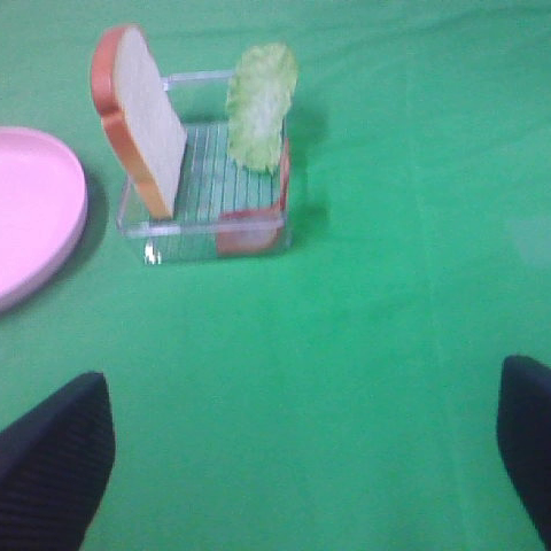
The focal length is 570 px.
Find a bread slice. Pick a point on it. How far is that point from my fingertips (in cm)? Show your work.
Where the fingertips would meet: pixel (297, 403), depth ≈ 12.0 cm
Bread slice: pixel (147, 134), depth ≈ 45.9 cm
Forward = object depth - fingertip depth = 45.9 - 12.0 = 33.9 cm
Right of the fingertips ≈ -11.9 cm
Down from the fingertips ≈ -12.6 cm
Total distance = √(forward² + right² + down²) = √(33.9² + (-11.9)² + (-12.6)²) = 38.1 cm
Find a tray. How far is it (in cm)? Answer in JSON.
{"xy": [225, 189], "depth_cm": 51.7}
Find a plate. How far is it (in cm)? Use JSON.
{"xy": [6, 184], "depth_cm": 53.1}
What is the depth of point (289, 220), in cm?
46.0
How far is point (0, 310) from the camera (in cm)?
44.0
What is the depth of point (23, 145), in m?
0.536
